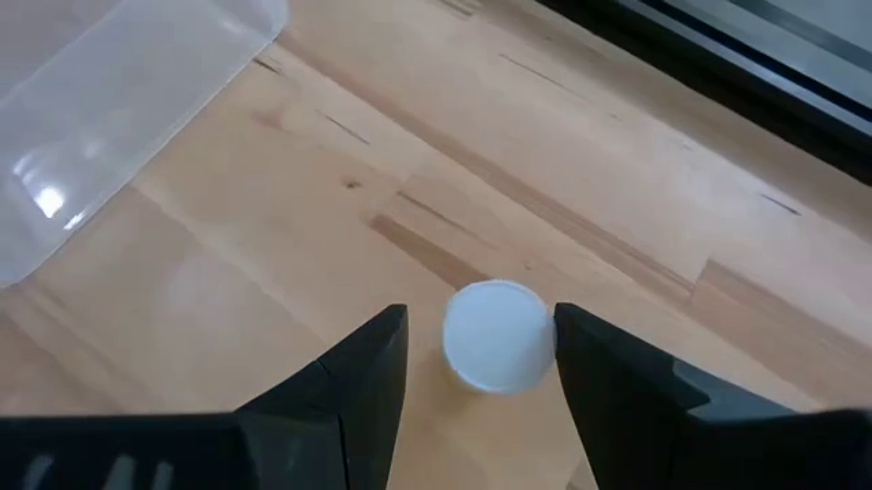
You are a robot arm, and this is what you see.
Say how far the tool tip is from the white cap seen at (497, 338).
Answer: I estimate 1.2 cm.
